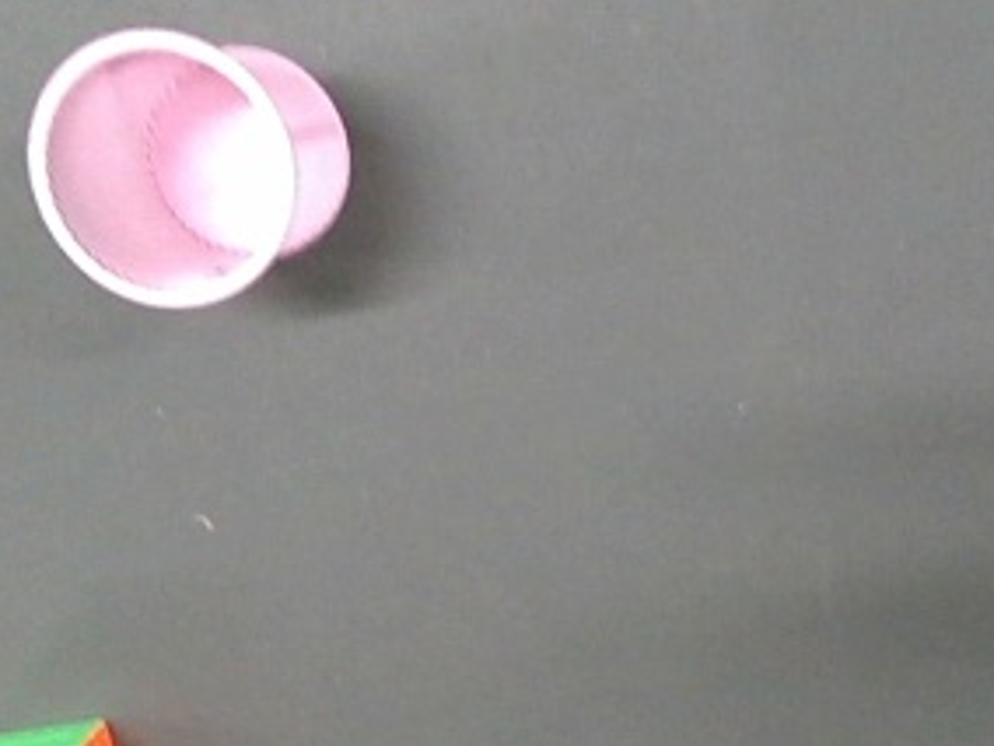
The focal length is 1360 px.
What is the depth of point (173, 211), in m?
0.53
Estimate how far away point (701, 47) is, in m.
0.53
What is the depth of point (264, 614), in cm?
60.5
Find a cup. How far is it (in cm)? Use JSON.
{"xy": [187, 159], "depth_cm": 53.0}
